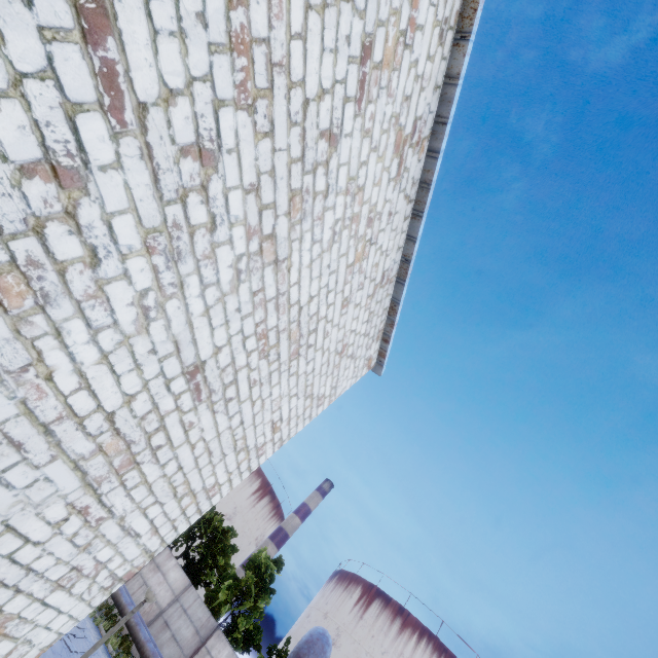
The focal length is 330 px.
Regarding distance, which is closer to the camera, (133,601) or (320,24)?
(320,24)

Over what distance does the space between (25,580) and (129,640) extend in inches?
798

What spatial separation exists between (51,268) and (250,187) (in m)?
2.21

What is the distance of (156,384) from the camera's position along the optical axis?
439 centimetres

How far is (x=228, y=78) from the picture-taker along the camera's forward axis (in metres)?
3.24

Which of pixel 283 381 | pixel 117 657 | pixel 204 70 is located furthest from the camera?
pixel 117 657

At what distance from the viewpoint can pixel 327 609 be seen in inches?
3000

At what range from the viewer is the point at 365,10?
4043mm

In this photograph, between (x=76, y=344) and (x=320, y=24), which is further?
(x=320, y=24)

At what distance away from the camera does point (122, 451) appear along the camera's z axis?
14.8 feet

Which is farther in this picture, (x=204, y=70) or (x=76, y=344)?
(x=76, y=344)

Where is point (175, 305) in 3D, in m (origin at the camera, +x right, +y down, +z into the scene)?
(-1.88, -0.28, 4.03)

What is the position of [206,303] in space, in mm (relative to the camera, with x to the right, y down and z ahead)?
(-1631, -334, 4367)

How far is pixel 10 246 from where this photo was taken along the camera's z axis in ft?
8.62

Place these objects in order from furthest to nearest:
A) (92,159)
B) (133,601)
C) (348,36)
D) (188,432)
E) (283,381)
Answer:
(133,601)
(283,381)
(188,432)
(348,36)
(92,159)

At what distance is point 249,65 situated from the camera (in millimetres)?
3328

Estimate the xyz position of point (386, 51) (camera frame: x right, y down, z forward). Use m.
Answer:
(0.80, -3.89, 4.61)

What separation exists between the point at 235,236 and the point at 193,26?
199cm

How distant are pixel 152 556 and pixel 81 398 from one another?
4.49 meters

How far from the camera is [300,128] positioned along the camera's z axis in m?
4.15

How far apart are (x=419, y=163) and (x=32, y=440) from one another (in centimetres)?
755

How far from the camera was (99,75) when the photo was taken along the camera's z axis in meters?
2.54

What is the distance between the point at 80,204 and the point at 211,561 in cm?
2876
